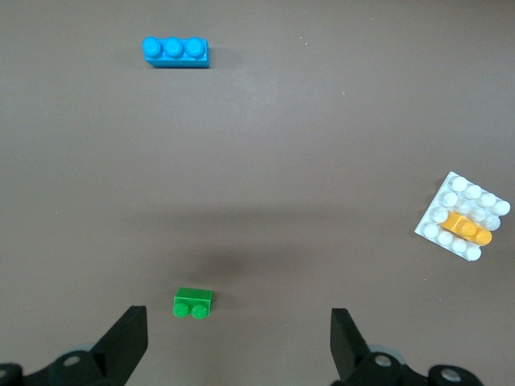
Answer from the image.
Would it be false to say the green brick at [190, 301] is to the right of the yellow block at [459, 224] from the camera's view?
yes

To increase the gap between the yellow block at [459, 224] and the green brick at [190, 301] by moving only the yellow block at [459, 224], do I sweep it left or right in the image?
right

